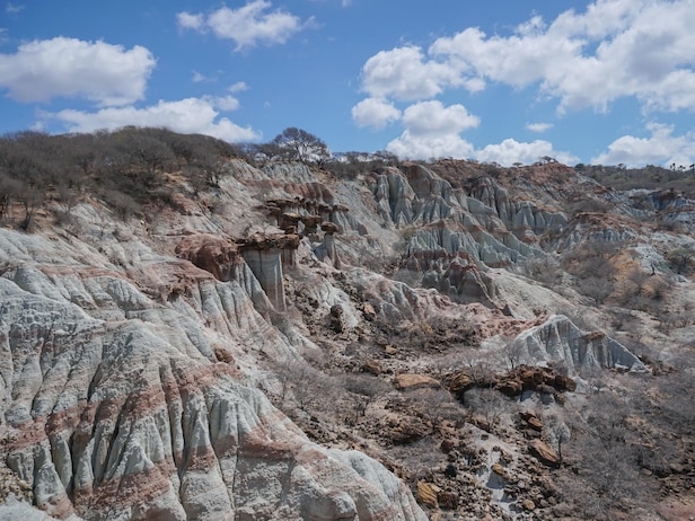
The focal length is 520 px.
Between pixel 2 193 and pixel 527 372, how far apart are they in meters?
23.9

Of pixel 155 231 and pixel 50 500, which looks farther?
pixel 155 231

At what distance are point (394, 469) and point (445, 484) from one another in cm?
202

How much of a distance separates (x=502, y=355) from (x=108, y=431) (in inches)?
865

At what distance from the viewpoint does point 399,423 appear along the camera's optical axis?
1998cm

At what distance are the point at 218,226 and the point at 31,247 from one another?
57.8ft

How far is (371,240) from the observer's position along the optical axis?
5295 cm

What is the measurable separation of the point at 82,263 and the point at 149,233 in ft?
29.7

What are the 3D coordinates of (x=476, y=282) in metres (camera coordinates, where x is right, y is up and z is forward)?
(10.86, -1.85, 43.98)

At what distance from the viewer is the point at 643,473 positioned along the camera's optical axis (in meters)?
20.0

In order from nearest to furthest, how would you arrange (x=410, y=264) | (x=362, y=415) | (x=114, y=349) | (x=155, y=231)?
(x=114, y=349) → (x=362, y=415) → (x=155, y=231) → (x=410, y=264)

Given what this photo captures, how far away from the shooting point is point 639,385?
2843 centimetres

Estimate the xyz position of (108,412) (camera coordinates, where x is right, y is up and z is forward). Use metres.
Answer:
(-5.85, -3.72, 12.78)

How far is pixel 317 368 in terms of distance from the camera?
2523 cm

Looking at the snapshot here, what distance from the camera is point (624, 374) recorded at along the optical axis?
30038 mm

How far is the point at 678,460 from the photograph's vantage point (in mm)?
21105

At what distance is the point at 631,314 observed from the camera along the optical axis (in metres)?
44.5

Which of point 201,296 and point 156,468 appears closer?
point 156,468

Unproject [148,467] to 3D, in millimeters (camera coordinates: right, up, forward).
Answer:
(-4578, -4758, 11996)

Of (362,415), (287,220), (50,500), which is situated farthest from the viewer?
(287,220)

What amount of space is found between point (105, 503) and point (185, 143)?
35843mm

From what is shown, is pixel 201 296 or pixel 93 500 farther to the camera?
pixel 201 296

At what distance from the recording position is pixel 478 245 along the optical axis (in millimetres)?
58626
